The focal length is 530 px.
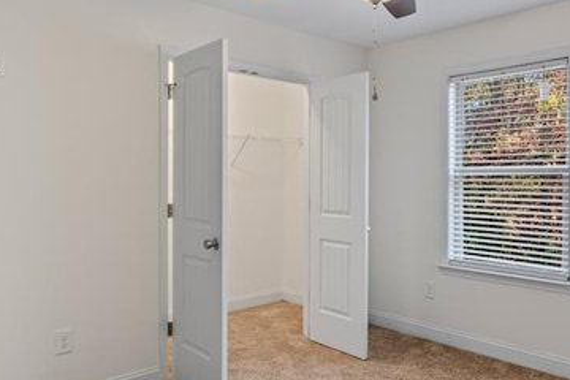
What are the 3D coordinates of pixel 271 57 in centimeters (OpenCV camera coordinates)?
(-9, -99, 397)

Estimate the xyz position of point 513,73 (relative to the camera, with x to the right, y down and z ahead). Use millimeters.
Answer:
(1602, -813, 3568)

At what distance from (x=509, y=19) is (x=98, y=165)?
2.85m

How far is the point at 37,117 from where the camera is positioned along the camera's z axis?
116 inches

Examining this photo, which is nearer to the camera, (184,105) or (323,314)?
(184,105)

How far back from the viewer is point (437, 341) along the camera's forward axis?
13.3 ft

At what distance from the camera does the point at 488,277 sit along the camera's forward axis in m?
3.73

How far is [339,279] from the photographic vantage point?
3.94 metres

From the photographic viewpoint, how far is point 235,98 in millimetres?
5169

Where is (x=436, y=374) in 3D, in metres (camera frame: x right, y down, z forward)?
(0.99, 1.20, 3.42)

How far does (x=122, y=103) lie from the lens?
10.6 feet

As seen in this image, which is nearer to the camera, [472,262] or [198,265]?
[198,265]

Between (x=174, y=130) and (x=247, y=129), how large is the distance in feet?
6.21

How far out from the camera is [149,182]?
11.0 ft

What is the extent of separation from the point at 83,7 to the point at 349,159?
1.94 m

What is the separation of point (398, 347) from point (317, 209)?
1198 millimetres

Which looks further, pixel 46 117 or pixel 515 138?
pixel 515 138

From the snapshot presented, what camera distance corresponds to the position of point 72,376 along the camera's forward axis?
10.1 feet

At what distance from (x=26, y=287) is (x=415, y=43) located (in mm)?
3207

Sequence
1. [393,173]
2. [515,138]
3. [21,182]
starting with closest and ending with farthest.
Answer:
[21,182] < [515,138] < [393,173]

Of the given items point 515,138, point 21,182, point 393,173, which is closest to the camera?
point 21,182

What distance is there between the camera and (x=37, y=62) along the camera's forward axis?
9.64 feet

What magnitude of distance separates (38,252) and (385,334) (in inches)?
104
